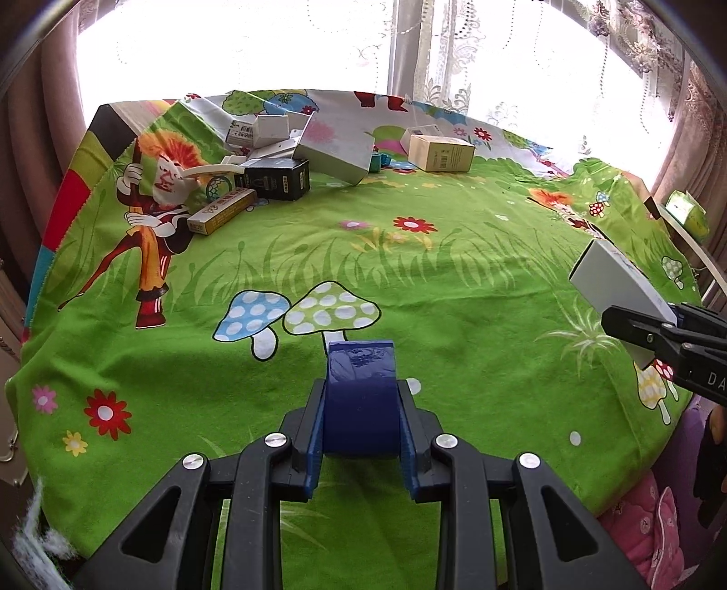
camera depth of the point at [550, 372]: 15.0 cm
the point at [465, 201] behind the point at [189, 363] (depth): 17.8 cm
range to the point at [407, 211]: 27.8 cm
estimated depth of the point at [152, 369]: 12.9 cm
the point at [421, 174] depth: 37.4 cm
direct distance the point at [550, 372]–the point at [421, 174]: 33.5 cm
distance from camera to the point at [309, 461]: 7.0 cm
